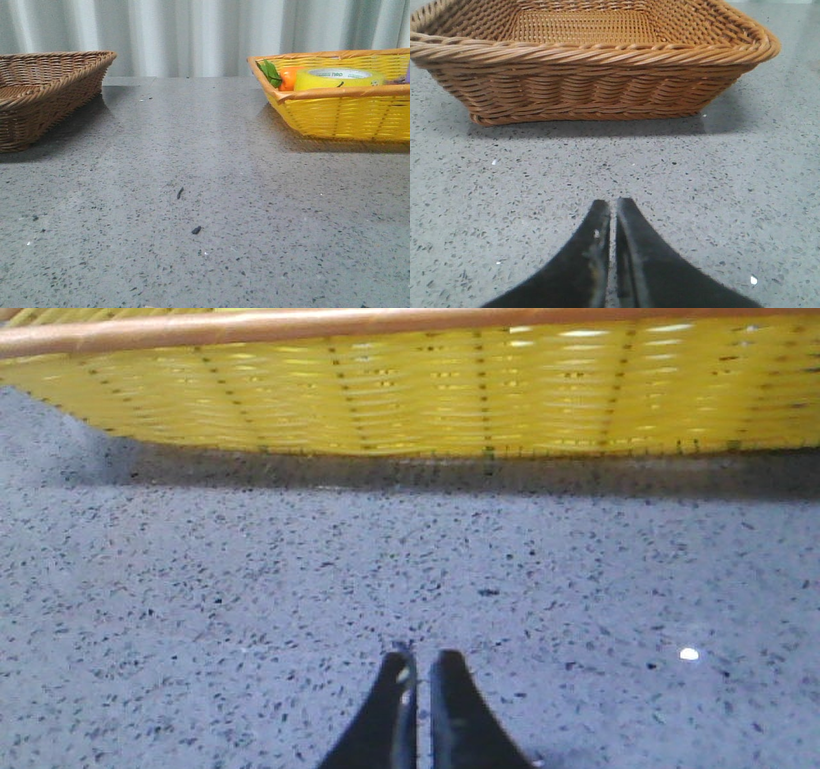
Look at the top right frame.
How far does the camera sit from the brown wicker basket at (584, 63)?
18.3 cm.

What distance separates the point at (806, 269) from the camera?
15.5 cm.

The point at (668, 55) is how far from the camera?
18.5 cm.

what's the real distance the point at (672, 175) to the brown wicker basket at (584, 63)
8.3 cm.

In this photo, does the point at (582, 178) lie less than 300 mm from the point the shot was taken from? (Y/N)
Y.

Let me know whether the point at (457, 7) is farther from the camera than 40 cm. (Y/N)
N.

